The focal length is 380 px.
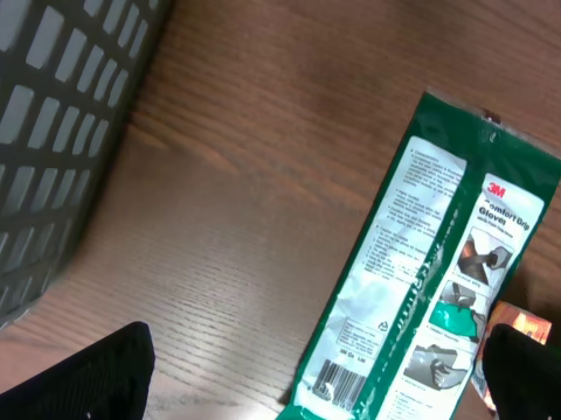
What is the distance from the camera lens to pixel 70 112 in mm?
217

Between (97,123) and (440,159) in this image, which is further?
(440,159)

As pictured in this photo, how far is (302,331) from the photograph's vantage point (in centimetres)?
31.7

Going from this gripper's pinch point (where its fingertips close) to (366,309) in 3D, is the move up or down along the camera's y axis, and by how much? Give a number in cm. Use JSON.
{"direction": "down", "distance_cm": 4.8}

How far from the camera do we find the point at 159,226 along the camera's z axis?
319 mm

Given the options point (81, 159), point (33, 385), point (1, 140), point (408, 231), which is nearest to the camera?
point (33, 385)

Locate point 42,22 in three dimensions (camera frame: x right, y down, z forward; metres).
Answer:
(-0.099, -0.079, 0.168)

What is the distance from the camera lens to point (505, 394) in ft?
0.265

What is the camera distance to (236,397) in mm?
321

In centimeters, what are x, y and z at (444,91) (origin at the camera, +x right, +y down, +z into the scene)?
(13.8, -10.0, 30.7)

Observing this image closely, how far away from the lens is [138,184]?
0.319 m

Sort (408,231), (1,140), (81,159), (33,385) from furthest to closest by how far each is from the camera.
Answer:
(408,231) > (81,159) > (1,140) > (33,385)

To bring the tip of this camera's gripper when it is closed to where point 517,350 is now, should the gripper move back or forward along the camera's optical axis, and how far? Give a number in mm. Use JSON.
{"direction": "back", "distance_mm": 19}

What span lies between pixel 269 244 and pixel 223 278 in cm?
4.7

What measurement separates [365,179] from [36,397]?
0.908 ft

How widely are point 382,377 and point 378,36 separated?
28.1cm

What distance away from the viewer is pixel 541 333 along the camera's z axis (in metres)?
0.257

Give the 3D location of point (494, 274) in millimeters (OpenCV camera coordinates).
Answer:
(178, 54, 299)

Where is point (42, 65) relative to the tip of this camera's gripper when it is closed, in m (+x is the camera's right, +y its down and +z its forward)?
(-0.114, -0.098, 0.084)

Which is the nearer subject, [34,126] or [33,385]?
[33,385]

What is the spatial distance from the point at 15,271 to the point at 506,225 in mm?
345

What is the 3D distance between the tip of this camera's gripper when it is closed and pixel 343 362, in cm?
23.1

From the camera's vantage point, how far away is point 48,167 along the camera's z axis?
0.713 feet

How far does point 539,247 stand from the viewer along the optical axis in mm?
307

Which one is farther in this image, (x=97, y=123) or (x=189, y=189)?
(x=189, y=189)

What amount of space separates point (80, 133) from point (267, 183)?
136 mm

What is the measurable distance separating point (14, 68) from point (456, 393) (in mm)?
355
